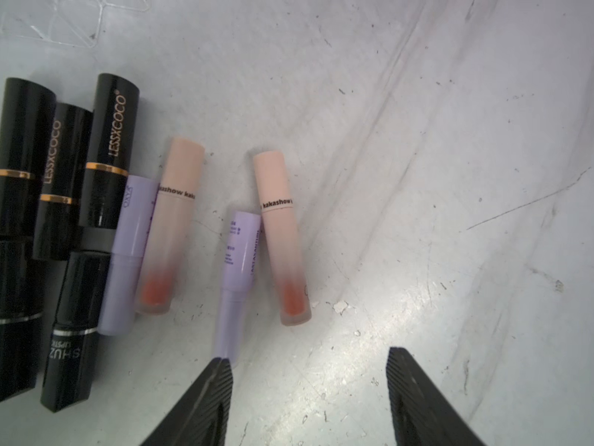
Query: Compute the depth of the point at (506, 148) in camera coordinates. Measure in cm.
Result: 16.3cm.
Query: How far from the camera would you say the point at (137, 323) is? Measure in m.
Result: Around 0.141m.
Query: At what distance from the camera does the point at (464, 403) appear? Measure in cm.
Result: Roughly 15.4cm.
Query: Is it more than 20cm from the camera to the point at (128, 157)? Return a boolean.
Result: false
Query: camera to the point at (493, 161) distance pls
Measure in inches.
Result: Approximately 6.4in.
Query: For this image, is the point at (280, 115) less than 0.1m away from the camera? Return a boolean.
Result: false
